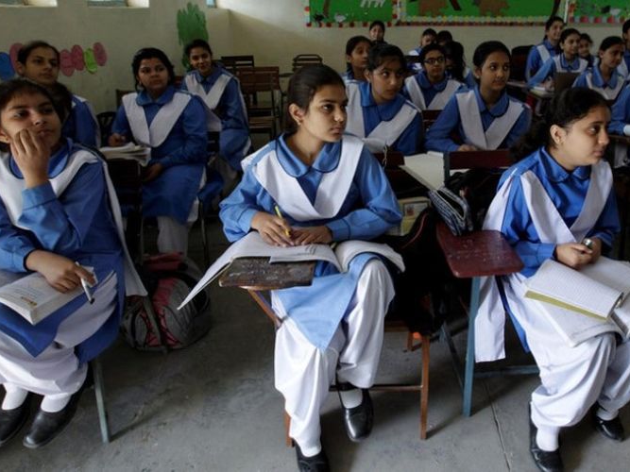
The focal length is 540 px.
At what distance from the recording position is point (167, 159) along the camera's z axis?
283 cm

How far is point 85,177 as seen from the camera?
170cm

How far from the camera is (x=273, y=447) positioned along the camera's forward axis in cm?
169

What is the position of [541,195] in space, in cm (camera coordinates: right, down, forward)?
(68, -12, 161)

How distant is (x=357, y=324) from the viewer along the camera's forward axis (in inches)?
58.7

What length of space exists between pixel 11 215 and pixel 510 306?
5.14 feet

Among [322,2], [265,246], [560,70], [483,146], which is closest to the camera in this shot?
[265,246]

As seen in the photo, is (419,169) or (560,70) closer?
(419,169)

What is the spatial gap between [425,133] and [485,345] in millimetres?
1401

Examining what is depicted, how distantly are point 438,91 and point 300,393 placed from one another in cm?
284

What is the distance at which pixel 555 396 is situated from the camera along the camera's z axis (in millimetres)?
1480

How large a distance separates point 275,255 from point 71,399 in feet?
2.80

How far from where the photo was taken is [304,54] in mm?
7992

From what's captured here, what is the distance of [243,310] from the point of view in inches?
98.7

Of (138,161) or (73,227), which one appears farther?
(138,161)

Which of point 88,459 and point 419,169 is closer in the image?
point 88,459

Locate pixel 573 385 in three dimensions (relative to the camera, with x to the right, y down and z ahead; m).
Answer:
(0.68, 0.40, 1.43)

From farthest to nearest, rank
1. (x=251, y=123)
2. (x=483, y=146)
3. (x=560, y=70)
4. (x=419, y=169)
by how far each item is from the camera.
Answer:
1. (x=560, y=70)
2. (x=251, y=123)
3. (x=483, y=146)
4. (x=419, y=169)

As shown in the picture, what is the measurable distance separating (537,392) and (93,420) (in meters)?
1.42

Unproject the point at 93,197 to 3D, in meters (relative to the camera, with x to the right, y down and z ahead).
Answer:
(-0.70, -0.12, 1.71)

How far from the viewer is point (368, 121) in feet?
8.88

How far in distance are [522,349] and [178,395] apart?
1.34m

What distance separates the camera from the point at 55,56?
258cm
